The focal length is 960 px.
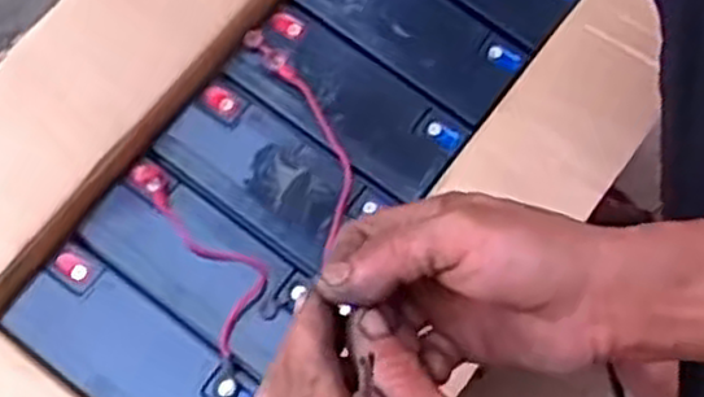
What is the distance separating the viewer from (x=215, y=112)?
69.1 centimetres

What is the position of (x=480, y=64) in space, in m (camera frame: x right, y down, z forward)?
(0.094, -0.098, 0.697)

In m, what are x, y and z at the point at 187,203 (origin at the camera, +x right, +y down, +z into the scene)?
(-0.114, 0.003, 0.668)

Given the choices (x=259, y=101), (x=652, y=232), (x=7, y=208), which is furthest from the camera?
(x=259, y=101)

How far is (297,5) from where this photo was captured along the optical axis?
0.71m

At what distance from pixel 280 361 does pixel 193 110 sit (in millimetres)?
353

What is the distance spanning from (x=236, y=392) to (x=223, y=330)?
43mm

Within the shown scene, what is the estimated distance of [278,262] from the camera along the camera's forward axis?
25.78 inches

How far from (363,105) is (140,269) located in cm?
19.3

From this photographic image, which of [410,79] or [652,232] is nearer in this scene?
[652,232]

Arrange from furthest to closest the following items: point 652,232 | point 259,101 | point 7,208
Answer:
1. point 259,101
2. point 7,208
3. point 652,232

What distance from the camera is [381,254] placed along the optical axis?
0.38 meters

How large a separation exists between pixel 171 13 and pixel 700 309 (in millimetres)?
431

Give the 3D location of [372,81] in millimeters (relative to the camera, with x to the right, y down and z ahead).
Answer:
(15, -85, 695)

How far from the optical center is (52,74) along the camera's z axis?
25.15 inches

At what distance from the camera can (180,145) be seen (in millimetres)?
682

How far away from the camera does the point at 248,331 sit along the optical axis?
2.093ft

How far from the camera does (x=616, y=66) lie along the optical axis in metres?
0.65

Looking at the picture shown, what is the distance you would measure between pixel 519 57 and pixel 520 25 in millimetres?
27

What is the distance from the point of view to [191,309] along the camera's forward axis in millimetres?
643

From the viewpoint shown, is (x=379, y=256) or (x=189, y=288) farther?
(x=189, y=288)

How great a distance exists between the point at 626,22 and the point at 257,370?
1.146 feet
